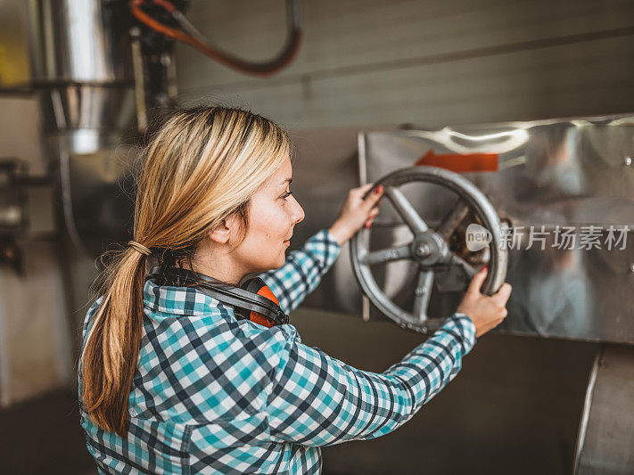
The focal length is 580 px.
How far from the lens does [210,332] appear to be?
81 cm

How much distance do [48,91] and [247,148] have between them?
167 cm

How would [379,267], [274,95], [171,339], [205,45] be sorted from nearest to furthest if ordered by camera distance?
[171,339] → [379,267] → [205,45] → [274,95]

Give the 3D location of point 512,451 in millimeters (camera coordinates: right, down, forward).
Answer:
(805, 882, 2386)

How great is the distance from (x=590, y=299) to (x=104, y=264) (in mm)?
1012

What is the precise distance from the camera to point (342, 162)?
1.55m

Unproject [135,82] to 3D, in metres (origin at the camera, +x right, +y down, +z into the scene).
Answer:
(-0.72, -0.61, 2.25)

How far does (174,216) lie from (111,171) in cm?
137

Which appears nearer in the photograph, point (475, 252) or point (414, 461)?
point (475, 252)

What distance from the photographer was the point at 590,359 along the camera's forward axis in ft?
7.32

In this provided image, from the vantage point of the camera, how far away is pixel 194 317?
83 cm

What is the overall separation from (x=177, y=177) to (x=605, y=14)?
197 centimetres

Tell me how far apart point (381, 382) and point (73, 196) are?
5.60 feet

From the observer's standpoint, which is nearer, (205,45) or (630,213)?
(630,213)

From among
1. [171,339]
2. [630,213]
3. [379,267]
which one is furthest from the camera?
[379,267]

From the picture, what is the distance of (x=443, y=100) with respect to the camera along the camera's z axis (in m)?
2.53

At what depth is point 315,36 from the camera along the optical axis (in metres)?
2.85

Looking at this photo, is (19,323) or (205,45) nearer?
(205,45)

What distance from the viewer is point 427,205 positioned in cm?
139

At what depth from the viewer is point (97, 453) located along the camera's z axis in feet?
3.08

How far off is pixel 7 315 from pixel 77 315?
0.33 meters

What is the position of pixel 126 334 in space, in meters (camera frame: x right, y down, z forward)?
(-0.28, 0.14, 0.84)

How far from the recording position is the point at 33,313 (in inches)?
115
